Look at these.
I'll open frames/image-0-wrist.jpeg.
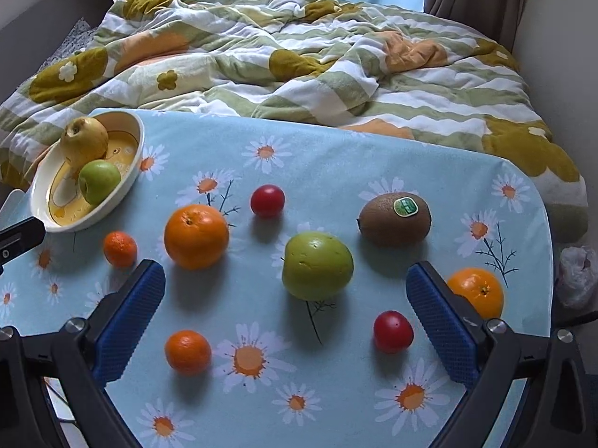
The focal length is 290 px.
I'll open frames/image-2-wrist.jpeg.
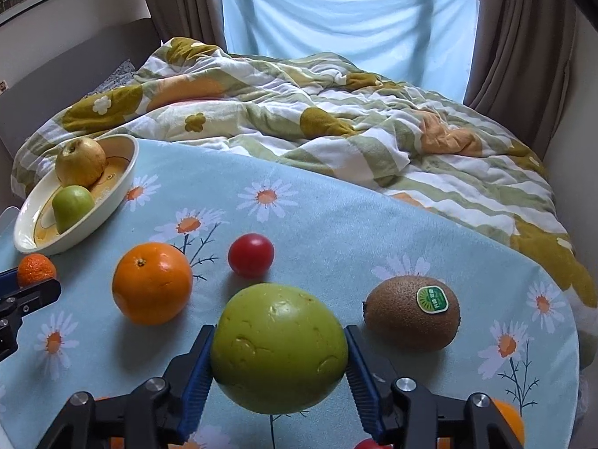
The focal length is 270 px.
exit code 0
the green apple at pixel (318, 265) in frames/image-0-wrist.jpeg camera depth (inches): 7.6
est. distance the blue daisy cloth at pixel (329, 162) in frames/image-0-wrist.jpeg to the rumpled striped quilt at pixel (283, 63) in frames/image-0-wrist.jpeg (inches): 18.8
